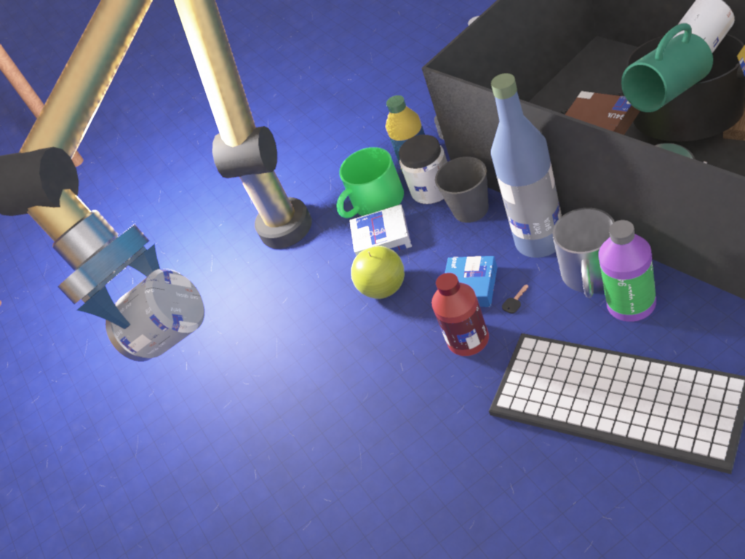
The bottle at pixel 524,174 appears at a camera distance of 1.20 m.
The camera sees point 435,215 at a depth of 1.44 m.
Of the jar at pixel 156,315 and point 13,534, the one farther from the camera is point 13,534.
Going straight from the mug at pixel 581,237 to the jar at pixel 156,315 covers 0.62 m.
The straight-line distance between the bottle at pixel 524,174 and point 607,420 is 0.34 m.
